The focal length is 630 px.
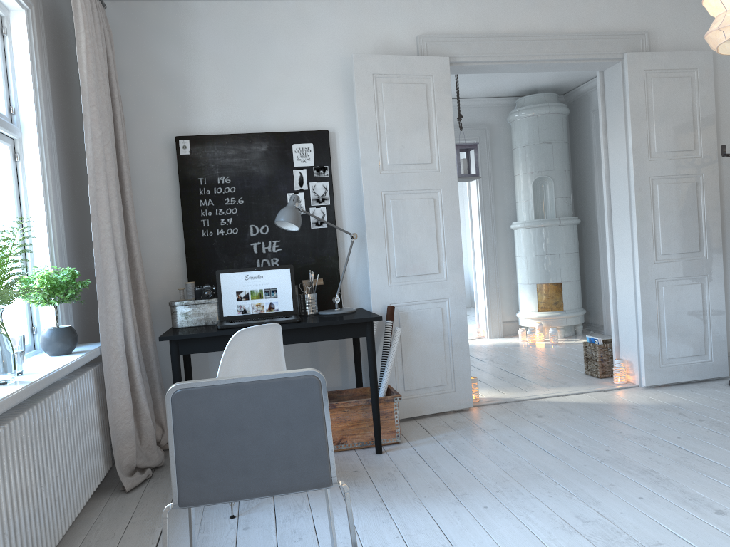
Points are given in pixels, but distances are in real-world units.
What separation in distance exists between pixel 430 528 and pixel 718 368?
10.2 feet

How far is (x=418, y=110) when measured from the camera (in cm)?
407

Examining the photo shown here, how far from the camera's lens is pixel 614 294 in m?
4.78

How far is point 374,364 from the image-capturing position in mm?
3442

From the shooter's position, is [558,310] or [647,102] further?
[558,310]

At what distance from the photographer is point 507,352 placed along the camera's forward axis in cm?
639

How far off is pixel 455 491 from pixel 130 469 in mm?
1675

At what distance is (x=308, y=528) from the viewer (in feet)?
8.43

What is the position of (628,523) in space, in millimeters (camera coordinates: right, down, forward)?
(1002, 909, 2405)

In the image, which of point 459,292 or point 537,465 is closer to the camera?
point 537,465

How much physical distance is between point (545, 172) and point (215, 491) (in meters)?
6.05

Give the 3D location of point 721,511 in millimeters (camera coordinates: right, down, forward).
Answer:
(1380, 877, 2445)

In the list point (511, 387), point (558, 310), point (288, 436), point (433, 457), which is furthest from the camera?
point (558, 310)

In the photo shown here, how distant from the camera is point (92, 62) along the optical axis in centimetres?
308

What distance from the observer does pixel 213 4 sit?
3941 millimetres

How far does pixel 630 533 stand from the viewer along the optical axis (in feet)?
7.64

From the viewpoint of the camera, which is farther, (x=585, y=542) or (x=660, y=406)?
(x=660, y=406)

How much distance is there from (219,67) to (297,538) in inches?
112

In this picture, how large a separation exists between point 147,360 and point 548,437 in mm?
2314

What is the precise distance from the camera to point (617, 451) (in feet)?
10.6

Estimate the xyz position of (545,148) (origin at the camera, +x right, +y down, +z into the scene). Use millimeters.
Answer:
(1986, -1508, 6974)

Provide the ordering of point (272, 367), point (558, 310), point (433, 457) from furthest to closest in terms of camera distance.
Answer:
1. point (558, 310)
2. point (433, 457)
3. point (272, 367)

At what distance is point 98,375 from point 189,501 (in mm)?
1630
